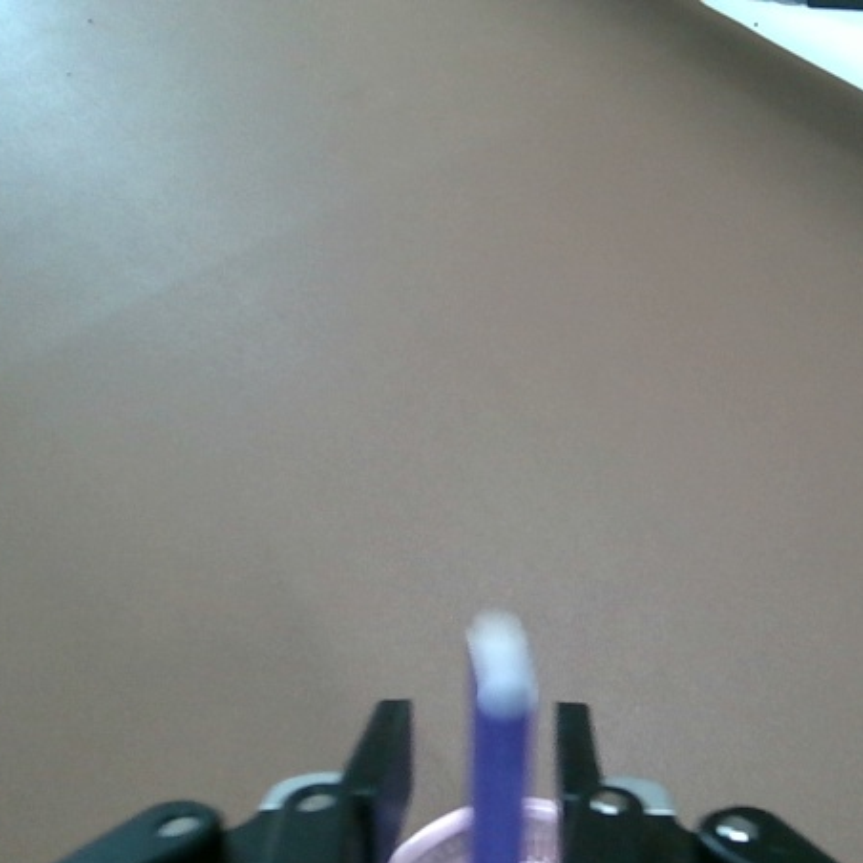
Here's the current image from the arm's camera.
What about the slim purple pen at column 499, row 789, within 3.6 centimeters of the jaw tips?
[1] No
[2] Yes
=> 2
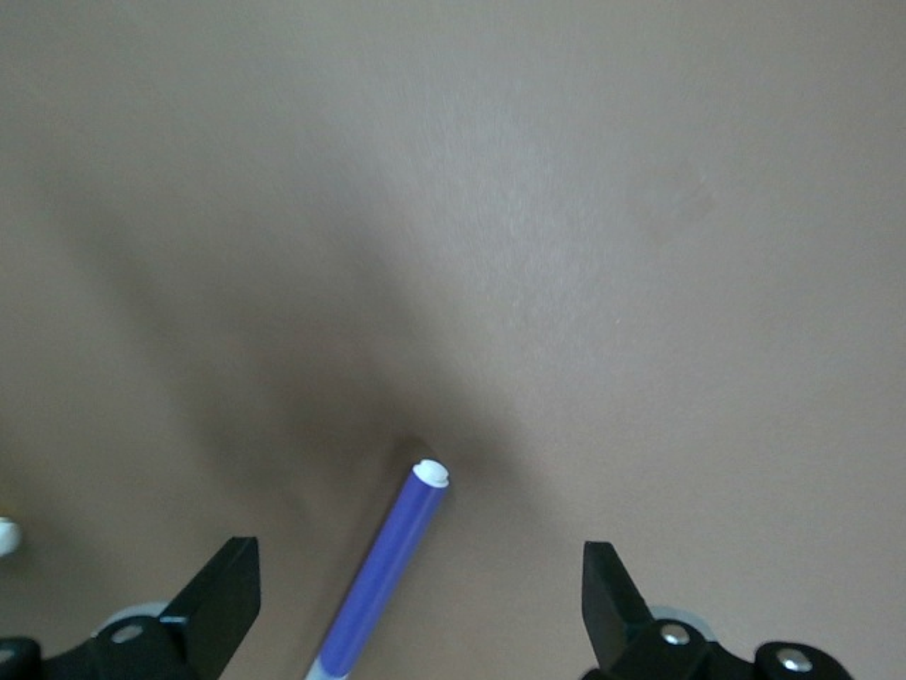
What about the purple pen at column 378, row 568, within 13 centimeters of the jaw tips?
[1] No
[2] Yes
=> 2
